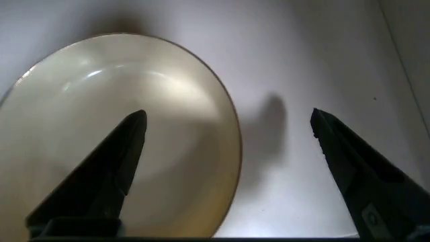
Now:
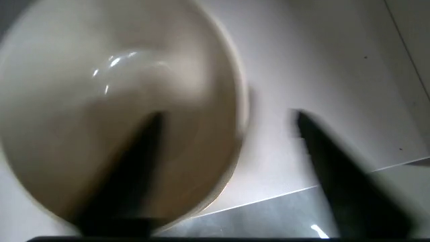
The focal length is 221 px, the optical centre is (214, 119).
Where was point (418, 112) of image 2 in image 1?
[419, 159]
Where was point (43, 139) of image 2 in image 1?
out of view
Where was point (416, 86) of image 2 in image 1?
[418, 130]
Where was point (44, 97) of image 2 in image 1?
out of view
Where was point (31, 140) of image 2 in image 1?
out of view
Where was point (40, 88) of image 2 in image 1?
out of view
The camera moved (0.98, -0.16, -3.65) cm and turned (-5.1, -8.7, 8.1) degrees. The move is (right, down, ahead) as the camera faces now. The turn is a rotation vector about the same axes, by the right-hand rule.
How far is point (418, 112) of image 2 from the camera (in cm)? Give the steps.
Match in image 1: (419, 159)
Lens distortion: small
Corrected for the turn = (419, 159) rotated by (5.1, 8.7, -8.1) degrees = (493, 108)
Disparity in x = 493 - 418 = 75 px
Pixels from centre = 493 - 214 = 279 px
Depth = (focal length × move right - pixels from centre × move ahead) / disparity = (221 × 0.98 - 279 × (-3.65)) / 75 = (216.58 - (-1018.35)) / 75 = 1234.93 / 75 = 16.5 cm
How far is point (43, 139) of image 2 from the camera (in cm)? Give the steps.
Match in image 1: out of view, so can't triangulate
Estimated depth ≈ 16.0 cm
